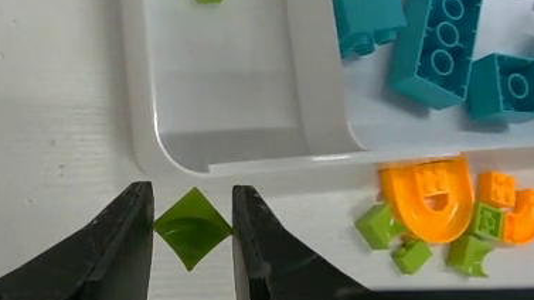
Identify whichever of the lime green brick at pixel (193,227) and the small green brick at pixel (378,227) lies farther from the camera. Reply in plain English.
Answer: The small green brick lies farther out.
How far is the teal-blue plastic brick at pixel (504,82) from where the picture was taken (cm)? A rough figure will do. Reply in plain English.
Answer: 28 cm from the camera.
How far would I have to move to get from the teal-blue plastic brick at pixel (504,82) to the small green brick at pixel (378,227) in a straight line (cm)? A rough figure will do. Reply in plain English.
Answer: Just about 10 cm.
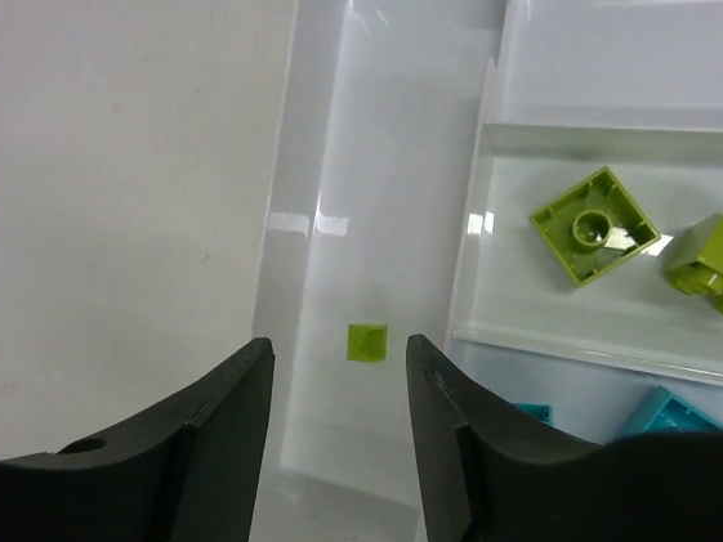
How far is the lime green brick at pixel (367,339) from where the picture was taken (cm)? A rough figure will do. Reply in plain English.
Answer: 22 cm from the camera.
